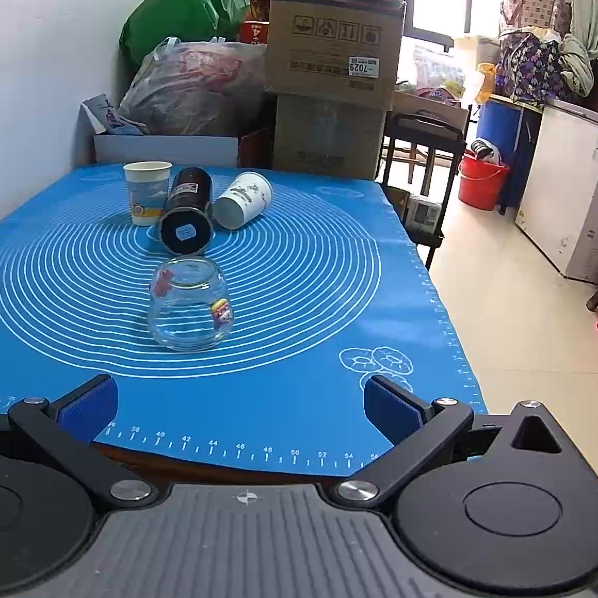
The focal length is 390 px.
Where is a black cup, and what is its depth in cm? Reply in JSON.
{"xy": [188, 217], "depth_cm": 45.0}
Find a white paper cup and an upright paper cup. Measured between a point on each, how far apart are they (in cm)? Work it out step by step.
White paper cup: pixel (243, 199), depth ≈ 51.9 cm
Upright paper cup: pixel (146, 192), depth ≈ 50.8 cm
Offset across the image ≈ 13.5 cm
Depth offset = 51.9 − 50.8 = 1.1 cm
Distance = √(offset across the image² + depth offset²) = √(13.5² + 1.1²) = 13.5 cm
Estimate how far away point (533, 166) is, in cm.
168.8
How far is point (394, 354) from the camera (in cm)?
33.7
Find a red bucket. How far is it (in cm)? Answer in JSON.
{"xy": [483, 180], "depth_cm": 196.2}
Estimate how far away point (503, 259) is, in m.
1.533
